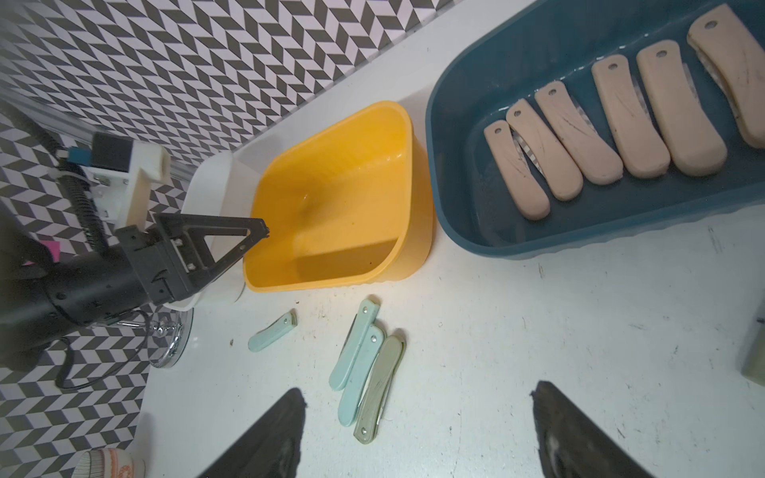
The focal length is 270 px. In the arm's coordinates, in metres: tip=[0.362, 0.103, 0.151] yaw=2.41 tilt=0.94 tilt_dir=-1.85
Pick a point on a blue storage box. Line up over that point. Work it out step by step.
Blue storage box: pixel (548, 45)
Spot straight below the gripper: (492, 373)
Error right in the picture ≈ 0.080 m
Error up in the picture ≈ 0.232 m
Picture right, in the arm's axes = (cos(yaw), sin(yaw)) = (cos(2.41), sin(2.41)) = (-0.744, 0.668)
Picture up, in the arm's axes = (-sin(yaw), cos(yaw)) = (-0.668, -0.744)
Move = error right · picture right + error up · picture up = 0.080 · (-0.744, 0.668) + 0.232 · (-0.668, -0.744) = (-0.214, -0.119) m
Target = tip + move = (0.362, 0.103) + (-0.214, -0.119) = (0.148, -0.016) m
Distance to move = √((-0.214)² + (-0.119)²) = 0.245 m
Lined up already (within 0.02 m)? 0.245 ≥ 0.02, so no
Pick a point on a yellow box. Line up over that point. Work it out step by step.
Yellow box: pixel (344, 198)
Spot straight below the gripper: (492, 373)
Error right in the picture ≈ -0.168 m
Error up in the picture ≈ 0.193 m
Picture right, in the arm's axes = (cos(yaw), sin(yaw)) = (cos(2.41), sin(2.41)) = (-0.744, 0.668)
Picture up, in the arm's axes = (-sin(yaw), cos(yaw)) = (-0.668, -0.744)
Move = error right · picture right + error up · picture up = -0.168 · (-0.744, 0.668) + 0.193 · (-0.668, -0.744) = (-0.004, -0.256) m
Target = tip + move = (0.362, 0.103) + (-0.004, -0.256) = (0.358, -0.153) m
Distance to move = √((-0.004)² + (-0.256)²) = 0.256 m
Lined up already (within 0.02 m)? 0.256 ≥ 0.02, so no
